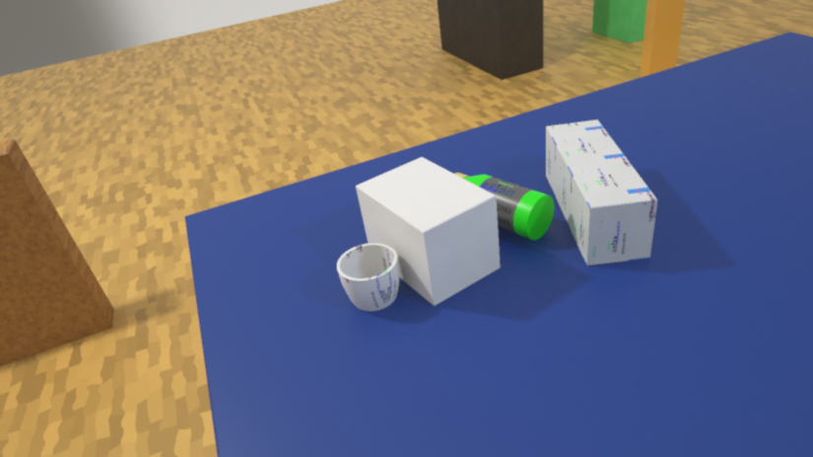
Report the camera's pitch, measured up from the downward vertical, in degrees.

approximately 57 degrees

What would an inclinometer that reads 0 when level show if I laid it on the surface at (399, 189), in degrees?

approximately 0 degrees

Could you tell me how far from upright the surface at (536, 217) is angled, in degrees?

approximately 0 degrees

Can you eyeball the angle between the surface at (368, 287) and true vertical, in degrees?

approximately 2 degrees

